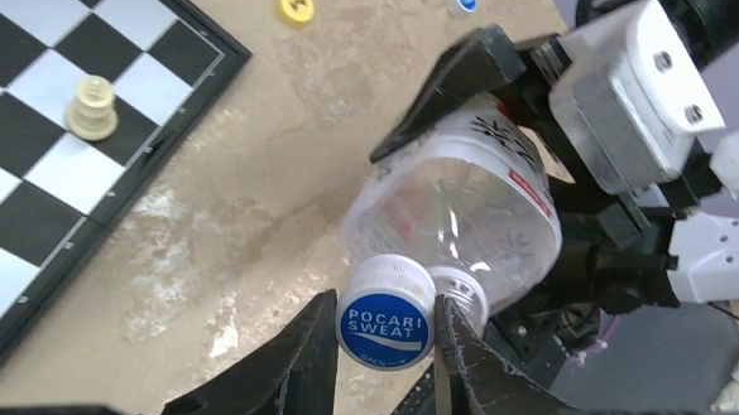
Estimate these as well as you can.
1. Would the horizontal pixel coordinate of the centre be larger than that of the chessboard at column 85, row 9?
yes
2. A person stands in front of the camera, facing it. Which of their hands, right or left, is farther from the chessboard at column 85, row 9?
left
